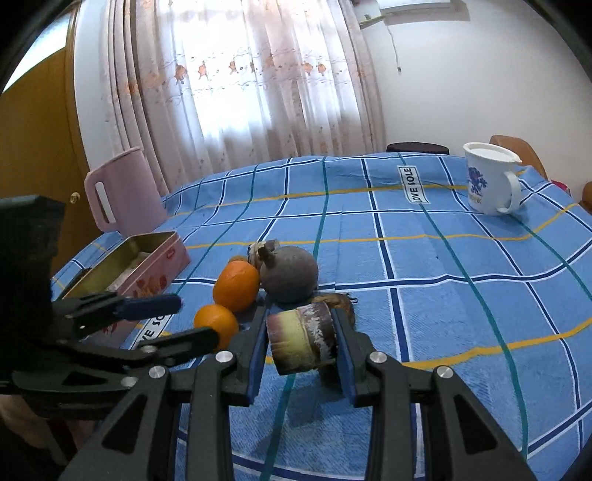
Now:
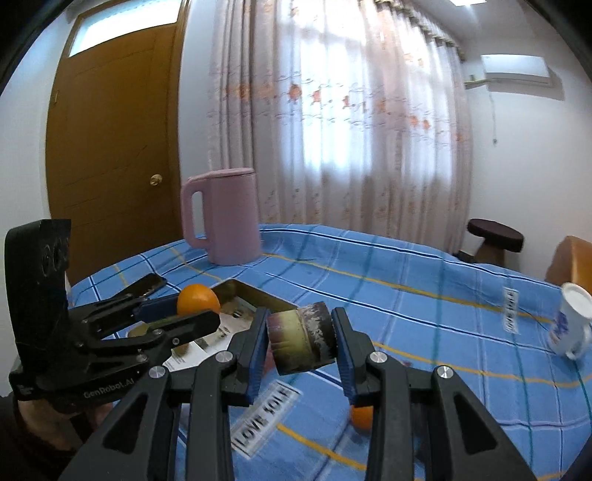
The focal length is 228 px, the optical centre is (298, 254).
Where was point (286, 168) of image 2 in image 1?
[187, 144]
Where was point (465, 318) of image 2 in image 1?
[358, 202]
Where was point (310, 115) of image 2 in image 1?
[200, 90]
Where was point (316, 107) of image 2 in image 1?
[204, 81]
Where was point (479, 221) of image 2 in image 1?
[398, 144]
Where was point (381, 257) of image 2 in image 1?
[264, 178]
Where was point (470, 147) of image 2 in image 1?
[374, 80]
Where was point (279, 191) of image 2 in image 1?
[185, 168]
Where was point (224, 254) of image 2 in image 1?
[133, 228]
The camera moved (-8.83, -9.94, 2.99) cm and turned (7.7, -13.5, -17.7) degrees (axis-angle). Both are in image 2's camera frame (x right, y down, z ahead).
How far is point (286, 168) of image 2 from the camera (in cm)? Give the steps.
Match in image 1: (187, 144)
Lens distortion: too large to triangulate
Estimated depth ~ 112.1 cm
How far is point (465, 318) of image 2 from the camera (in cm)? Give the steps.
Match in image 1: (358, 202)
Lens distortion: too large to triangulate
Estimated depth ~ 28.8 cm
